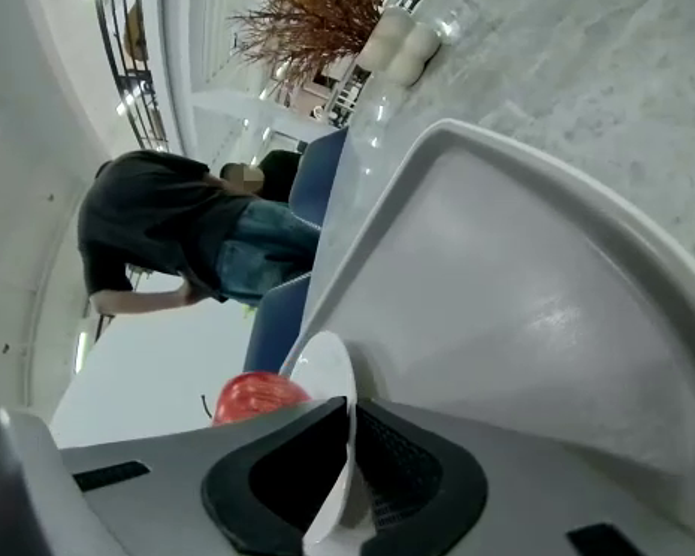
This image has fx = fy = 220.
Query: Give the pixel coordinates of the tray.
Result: (544,292)
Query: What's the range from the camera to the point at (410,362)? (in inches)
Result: Its depth is about 4.5in.
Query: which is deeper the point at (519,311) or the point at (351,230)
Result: The point at (351,230), it's more distant.
